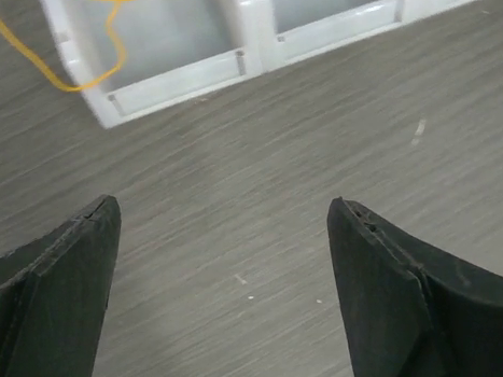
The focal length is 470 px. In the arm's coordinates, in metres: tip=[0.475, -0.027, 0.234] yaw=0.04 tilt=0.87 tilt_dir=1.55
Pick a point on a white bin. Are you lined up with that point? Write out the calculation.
White bin: at (190, 35)
Where the gripper would land, going straight down: (215, 171)
Error right in the picture: about -0.020 m
Error up in the picture: about 0.106 m
Picture right, in the arm's axes = (cos(yaw), sin(yaw)) = (cos(0.04), sin(0.04)) = (0.999, 0.040)
Picture up, in the arm's axes = (-sin(yaw), cos(yaw)) = (-0.040, 0.999)
Move = error right * picture right + error up * picture up = -0.020 * (0.999, 0.040) + 0.106 * (-0.040, 0.999) = (-0.024, 0.105) m
Goal = tip + move = (0.475, -0.027) + (-0.024, 0.105) = (0.451, 0.078) m
Length of the move = sqrt((-0.024)^2 + 0.105^2) = 0.108 m
Lined up (within 0.02 m)? 0.108 >= 0.02, so no
